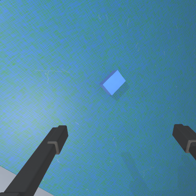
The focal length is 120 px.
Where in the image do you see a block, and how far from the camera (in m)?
(112, 82), 0.244 m

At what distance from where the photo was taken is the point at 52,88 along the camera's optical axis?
230mm

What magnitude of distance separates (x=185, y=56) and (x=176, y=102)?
13.4 cm

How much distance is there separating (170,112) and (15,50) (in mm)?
381

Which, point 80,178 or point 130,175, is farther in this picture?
point 130,175

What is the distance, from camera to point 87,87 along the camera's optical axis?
0.250 meters

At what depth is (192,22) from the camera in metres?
0.324

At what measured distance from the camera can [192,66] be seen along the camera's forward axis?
34.7 centimetres

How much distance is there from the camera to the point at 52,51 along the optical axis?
8.73 inches

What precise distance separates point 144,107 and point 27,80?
25.6cm

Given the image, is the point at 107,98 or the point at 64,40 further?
the point at 107,98

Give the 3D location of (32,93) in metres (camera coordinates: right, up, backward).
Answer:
(-0.109, 0.006, -0.221)

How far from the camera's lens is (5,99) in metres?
0.210

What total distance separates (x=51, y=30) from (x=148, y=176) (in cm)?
42.5

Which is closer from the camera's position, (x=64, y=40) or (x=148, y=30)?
(x=64, y=40)

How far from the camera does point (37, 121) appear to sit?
22.9 centimetres

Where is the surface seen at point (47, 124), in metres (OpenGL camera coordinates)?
(-0.091, -0.047, -0.235)

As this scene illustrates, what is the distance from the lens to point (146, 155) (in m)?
0.330
